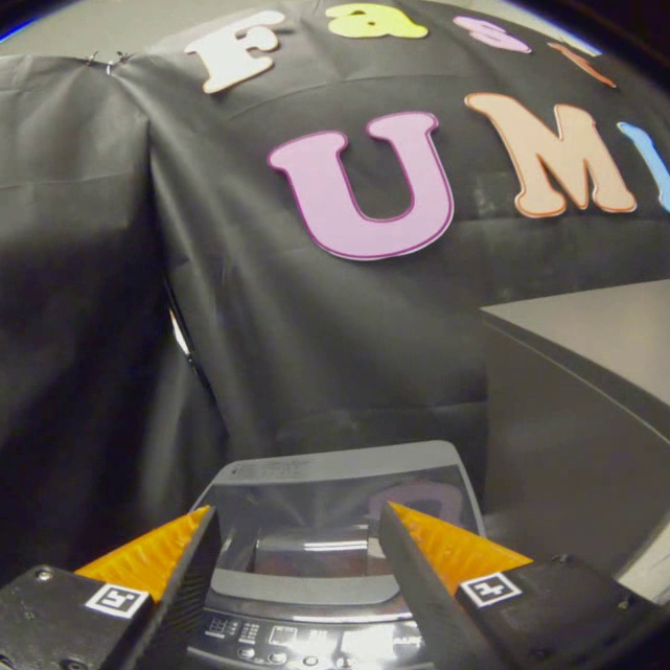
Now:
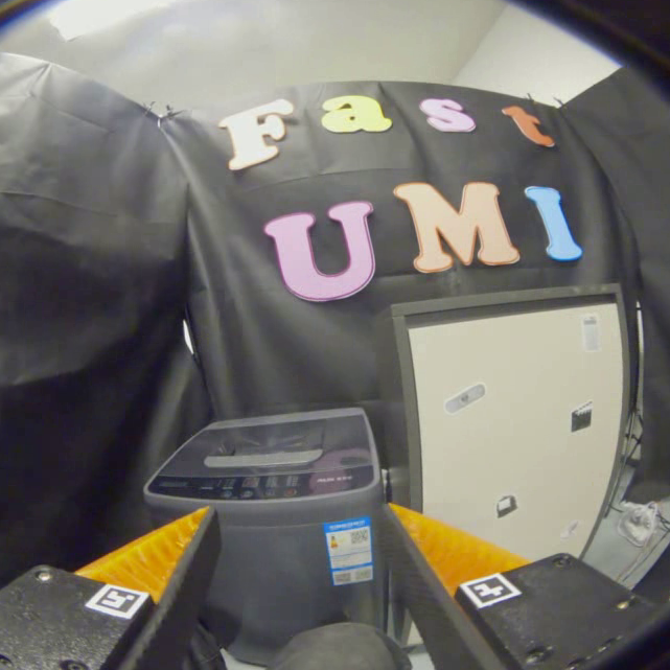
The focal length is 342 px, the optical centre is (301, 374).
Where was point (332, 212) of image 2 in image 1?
[375, 128]
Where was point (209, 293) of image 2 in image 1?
[195, 265]
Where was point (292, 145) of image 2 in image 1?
[291, 54]
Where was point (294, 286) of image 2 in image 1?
[327, 240]
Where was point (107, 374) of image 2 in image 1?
[57, 424]
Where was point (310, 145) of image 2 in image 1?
[320, 51]
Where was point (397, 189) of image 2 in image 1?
[469, 99]
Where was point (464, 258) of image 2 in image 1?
[578, 200]
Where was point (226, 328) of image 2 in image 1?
[227, 314]
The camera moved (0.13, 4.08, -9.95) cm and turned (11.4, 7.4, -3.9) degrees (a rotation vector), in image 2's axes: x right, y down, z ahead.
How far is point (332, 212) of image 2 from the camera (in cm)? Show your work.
Same point in image 1: (375, 128)
Lens distortion: too large to triangulate
Depth by eye: about 26.2 cm
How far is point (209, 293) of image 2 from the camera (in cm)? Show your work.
Same point in image 1: (195, 265)
Lens distortion: too large to triangulate
Depth by eye: about 28.0 cm
